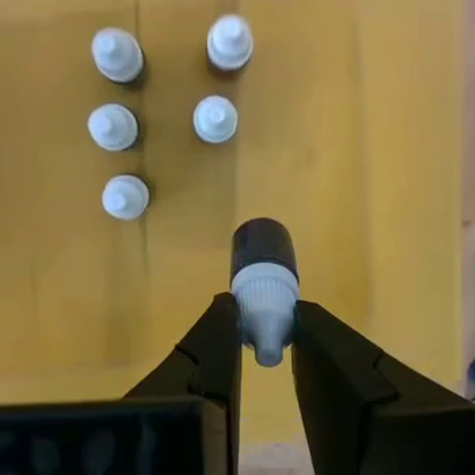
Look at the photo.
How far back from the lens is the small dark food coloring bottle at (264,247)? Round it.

About 12 centimetres from the camera.

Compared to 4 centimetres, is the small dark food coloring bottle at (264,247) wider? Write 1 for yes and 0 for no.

0

